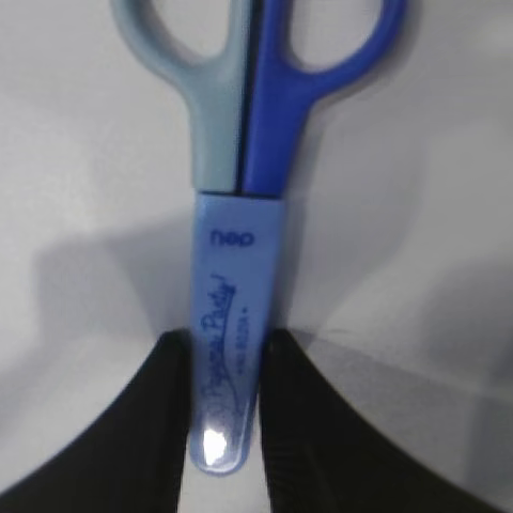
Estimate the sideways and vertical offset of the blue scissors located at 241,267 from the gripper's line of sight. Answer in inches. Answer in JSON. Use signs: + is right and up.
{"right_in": 0, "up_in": 1}
